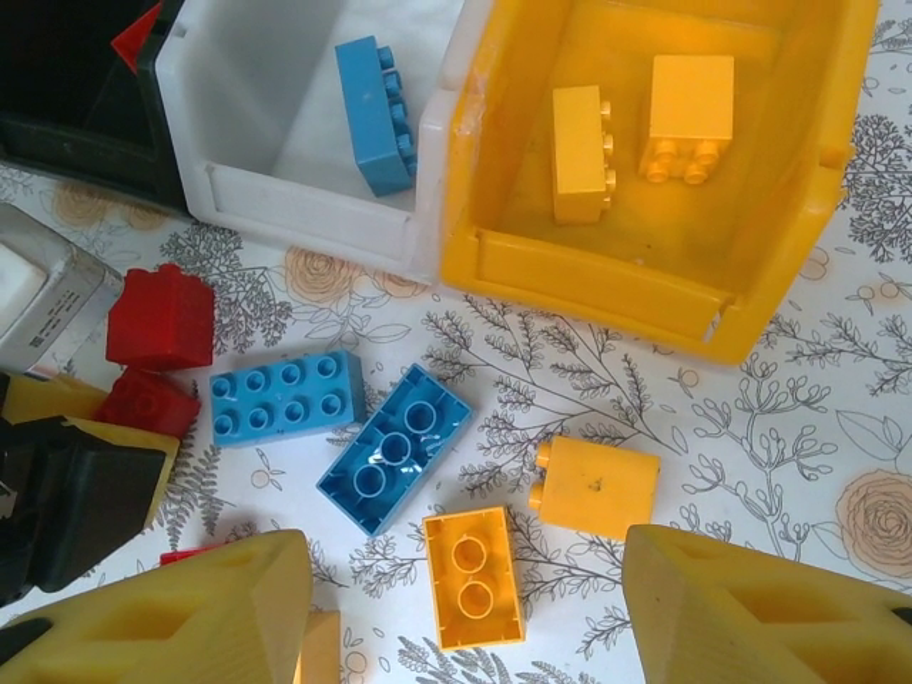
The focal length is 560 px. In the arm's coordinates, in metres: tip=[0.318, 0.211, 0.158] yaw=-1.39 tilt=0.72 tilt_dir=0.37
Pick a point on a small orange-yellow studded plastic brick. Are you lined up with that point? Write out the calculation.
Small orange-yellow studded plastic brick: at (473, 580)
Going straight down, the gripper lands at: (520, 516)
Offset right in the picture ≈ -0.017 m
Offset up in the picture ≈ -0.021 m
Picture right, in the arm's axes = (cos(yaw), sin(yaw)) = (cos(-1.39), sin(-1.39)) = (0.180, -0.984)
Picture up, in the arm's axes = (-sin(yaw), cos(yaw)) = (0.984, 0.180)
Move = offset right * picture right + offset up * picture up = -0.017 * (0.180, -0.984) + (-0.021) * (0.984, 0.180) = (-0.024, 0.013) m
Goal = tip + move = (0.318, 0.211) + (-0.024, 0.013) = (0.294, 0.224) m
Length of the move = sqrt((-0.024)^2 + 0.013^2) = 0.027 m
Lined up (within 0.02 m)? 0.027 >= 0.02, so no
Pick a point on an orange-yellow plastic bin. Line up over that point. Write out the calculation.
Orange-yellow plastic bin: at (720, 262)
Going straight down, the gripper lands at: (520, 516)
Offset right in the picture ≈ 0.090 m
Offset up in the picture ≈ 0.103 m
Picture right, in the arm's axes = (cos(yaw), sin(yaw)) = (cos(-1.39), sin(-1.39)) = (0.180, -0.984)
Picture up, in the arm's axes = (-sin(yaw), cos(yaw)) = (0.984, 0.180)
Move = offset right * picture right + offset up * picture up = 0.090 * (0.180, -0.984) + 0.103 * (0.984, 0.180) = (0.118, -0.070) m
Goal = tip + move = (0.318, 0.211) + (0.118, -0.070) = (0.436, 0.141) m
Length of the move = sqrt(0.118^2 + (-0.070)^2) = 0.137 m
Already lined up (within 0.02 m)? 0.137 >= 0.02, so no
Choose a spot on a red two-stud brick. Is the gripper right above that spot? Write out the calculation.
Red two-stud brick: at (163, 317)
Going straight down, the gripper lands at: (520, 516)
Offset right in the picture ≈ -0.149 m
Offset up in the picture ≈ 0.085 m
Picture right, in the arm's axes = (cos(yaw), sin(yaw)) = (cos(-1.39), sin(-1.39)) = (0.180, -0.984)
Picture up, in the arm's axes = (-sin(yaw), cos(yaw)) = (0.984, 0.180)
Move = offset right * picture right + offset up * picture up = -0.149 * (0.180, -0.984) + 0.085 * (0.984, 0.180) = (0.057, 0.162) m
Goal = tip + move = (0.318, 0.211) + (0.057, 0.162) = (0.375, 0.373) m
Length of the move = sqrt(0.057^2 + 0.162^2) = 0.172 m
Lined up (within 0.02 m)? 0.172 >= 0.02, so no
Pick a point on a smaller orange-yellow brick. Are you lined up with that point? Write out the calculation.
Smaller orange-yellow brick: at (584, 178)
Going straight down, the gripper lands at: (520, 516)
Offset right in the picture ≈ 0.034 m
Offset up in the picture ≈ 0.130 m
Picture right, in the arm's axes = (cos(yaw), sin(yaw)) = (cos(-1.39), sin(-1.39)) = (0.180, -0.984)
Picture up, in the arm's axes = (-sin(yaw), cos(yaw)) = (0.984, 0.180)
Move = offset right * picture right + offset up * picture up = 0.034 * (0.180, -0.984) + 0.130 * (0.984, 0.180) = (0.134, -0.010) m
Goal = tip + move = (0.318, 0.211) + (0.134, -0.010) = (0.452, 0.201) m
Length of the move = sqrt(0.134^2 + (-0.010)^2) = 0.134 m
Lined up (within 0.02 m)? 0.134 >= 0.02, so no
